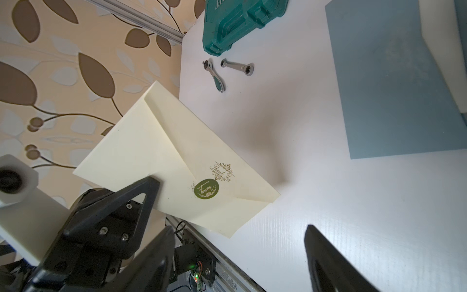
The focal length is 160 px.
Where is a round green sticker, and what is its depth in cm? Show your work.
Position in the image: (206, 189)
Opposite edges: (196, 195), (217, 182)
Size in pixels = √((217 - 196)² + (195 - 182)²) = 25 px
Physical size ≈ 3.1 cm
Depth = focal length · physical size / size in pixels = 160 · 3.1 / 25 = 19.8 cm
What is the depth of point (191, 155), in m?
0.176
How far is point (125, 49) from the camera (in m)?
0.651
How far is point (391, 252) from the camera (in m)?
0.177
